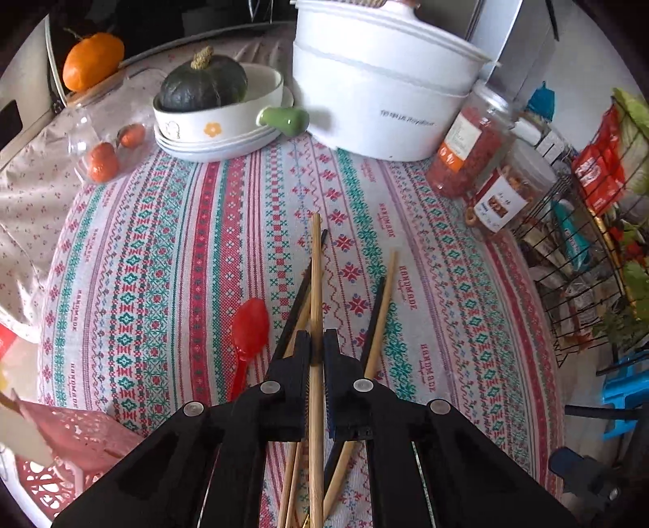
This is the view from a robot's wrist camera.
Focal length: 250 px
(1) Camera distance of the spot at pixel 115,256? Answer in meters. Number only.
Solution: 0.183
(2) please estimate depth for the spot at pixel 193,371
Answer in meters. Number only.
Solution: 0.156
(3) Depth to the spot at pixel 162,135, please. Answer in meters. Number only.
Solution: 0.208
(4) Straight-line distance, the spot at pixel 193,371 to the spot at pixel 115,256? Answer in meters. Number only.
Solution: 0.140
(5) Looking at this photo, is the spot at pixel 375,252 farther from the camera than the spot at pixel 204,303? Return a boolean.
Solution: True
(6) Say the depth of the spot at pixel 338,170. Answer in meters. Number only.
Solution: 0.261
